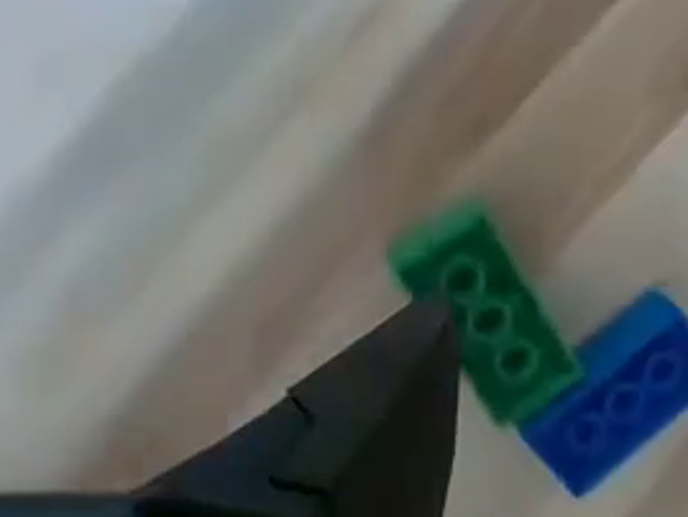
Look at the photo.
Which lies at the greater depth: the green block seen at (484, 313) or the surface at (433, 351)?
The green block seen at (484, 313)
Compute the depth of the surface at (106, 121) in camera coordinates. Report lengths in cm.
23.5 cm
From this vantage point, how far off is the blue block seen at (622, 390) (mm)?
255 mm
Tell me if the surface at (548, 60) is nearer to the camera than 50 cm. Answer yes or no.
Yes
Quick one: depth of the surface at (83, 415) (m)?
0.264 m
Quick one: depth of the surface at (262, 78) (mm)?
234 mm
